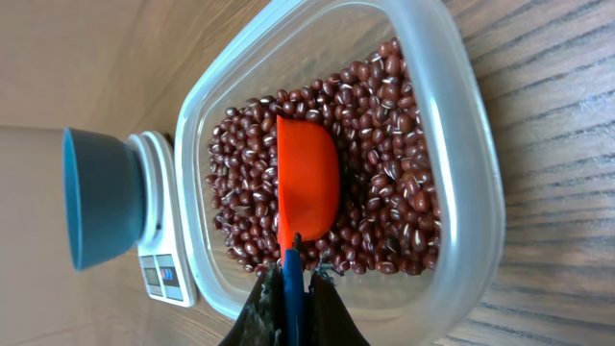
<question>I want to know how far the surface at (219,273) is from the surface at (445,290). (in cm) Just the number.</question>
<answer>12.9</answer>
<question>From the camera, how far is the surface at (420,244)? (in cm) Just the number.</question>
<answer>11.1</answer>
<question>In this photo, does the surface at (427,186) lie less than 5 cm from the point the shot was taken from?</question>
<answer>No</answer>
